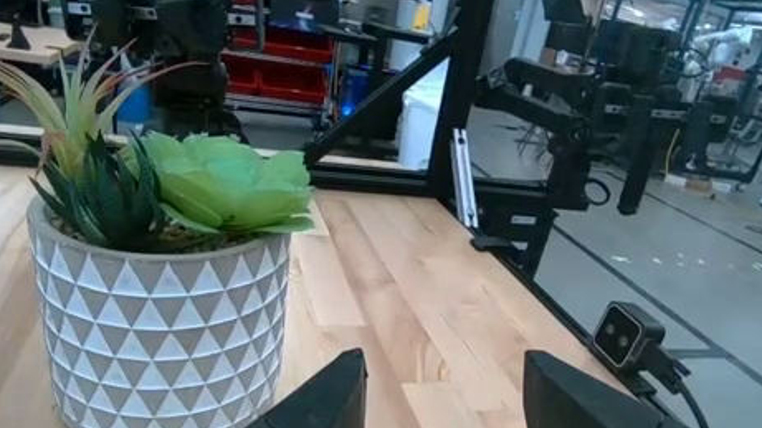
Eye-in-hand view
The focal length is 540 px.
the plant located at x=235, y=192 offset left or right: 0.09 m left.
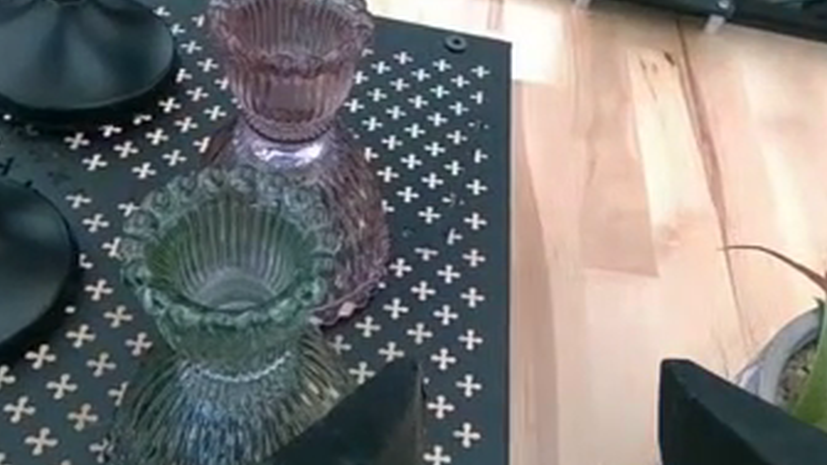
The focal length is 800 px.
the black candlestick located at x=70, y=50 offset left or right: 0.15 m left.
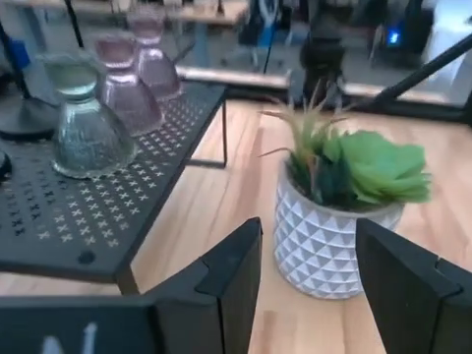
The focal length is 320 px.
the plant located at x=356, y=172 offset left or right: 0.05 m right.
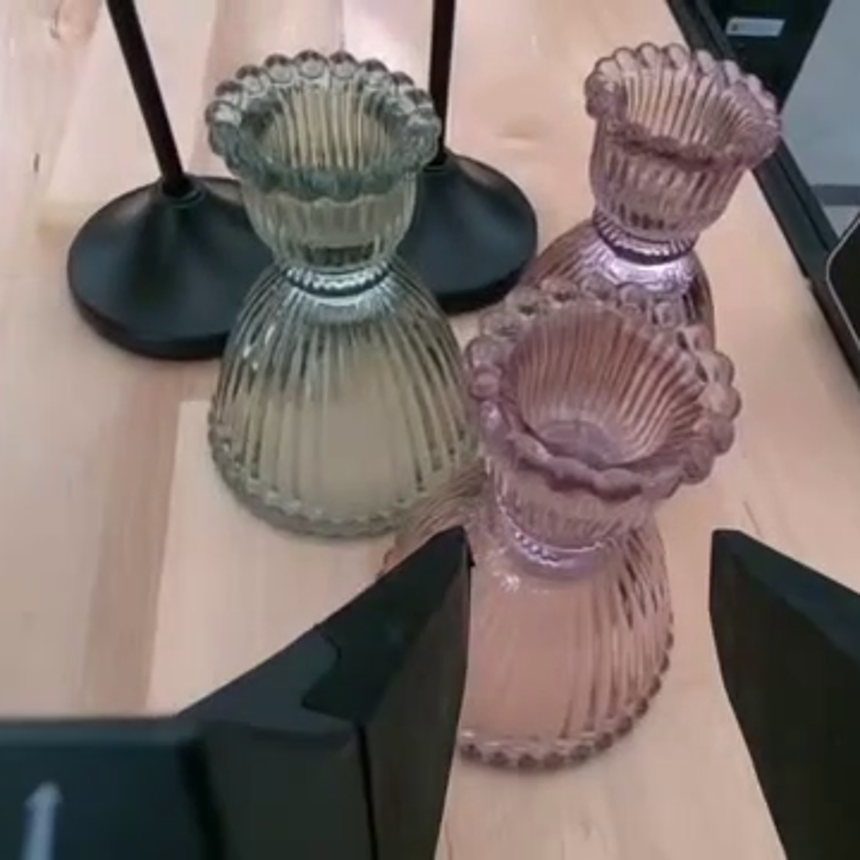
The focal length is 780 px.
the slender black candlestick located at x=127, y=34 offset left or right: 0.10 m left.
